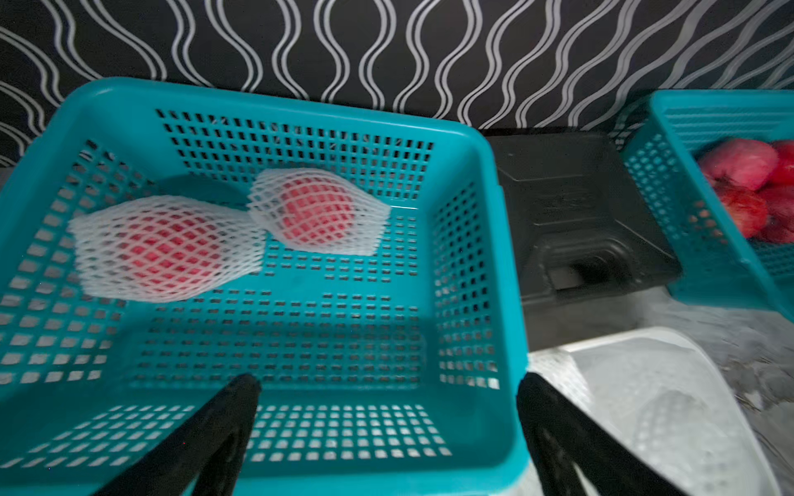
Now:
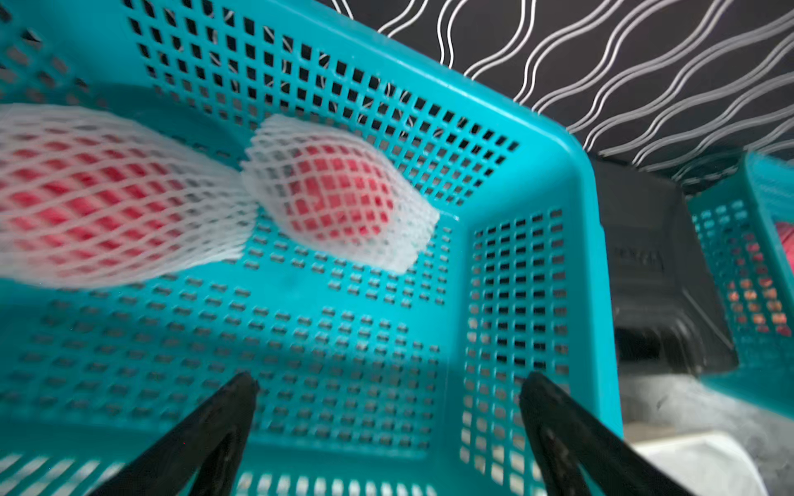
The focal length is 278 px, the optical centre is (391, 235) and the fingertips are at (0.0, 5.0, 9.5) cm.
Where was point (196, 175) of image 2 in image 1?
[222, 220]
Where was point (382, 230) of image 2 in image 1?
[345, 227]
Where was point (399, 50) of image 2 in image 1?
[330, 108]
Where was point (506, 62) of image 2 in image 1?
[420, 87]
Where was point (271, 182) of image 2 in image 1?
[266, 212]
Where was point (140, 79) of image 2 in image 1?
[181, 170]
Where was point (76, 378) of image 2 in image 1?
[173, 362]
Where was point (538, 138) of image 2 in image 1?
[445, 135]
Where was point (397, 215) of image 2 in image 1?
[354, 214]
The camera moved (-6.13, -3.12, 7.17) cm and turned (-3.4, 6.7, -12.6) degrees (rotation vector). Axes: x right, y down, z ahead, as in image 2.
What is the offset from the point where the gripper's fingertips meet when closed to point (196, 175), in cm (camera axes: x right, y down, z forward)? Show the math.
Same point in image 1: (222, 220)
Lens distortion: small, but non-square pixels can throw off triangulation
Estimated depth ~ 15.6 cm
Right of the camera ~ -10.9 cm
Down from the camera ~ -3.1 cm
From the fingertips = (right, down, depth) - fingertips = (-10.9, -3.1, 15.6) - (0.0, 5.0, 9.5) = (-10.9, -8.1, 6.1) cm
Between the fingers? no
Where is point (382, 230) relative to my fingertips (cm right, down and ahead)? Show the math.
Same point in image 1: (345, 227)
Lens distortion: small
With the camera's turn undone = (345, 227) rotated by (3.4, -6.7, 12.6) degrees = (316, 196)
Parallax in x = 316 - 382 = -66 px
Pixels from centre = 316 - 391 = -75 px
Depth = (focal length * move right - pixels from centre * move ahead) / parallax = (278 * (-6.13) - (-75) * 7.17) / (-66) = (-1704.14 - (-537.75)) / (-66) = -1166.39 / (-66) = 17.7 cm
Right of the camera = (x - centre x) * depth / focal length = (382 - 391) * 17.7 / 278 = -0.6 cm
Down from the camera = (y - centre y) * depth / focal length = (230 - 235) * 17.7 / 278 = -0.3 cm
From the fingertips = (right, down, depth) - fingertips = (-0.6, -0.3, 17.7) - (0.0, 5.0, 9.5) = (-0.6, -5.3, 8.2) cm
Between the fingers? no
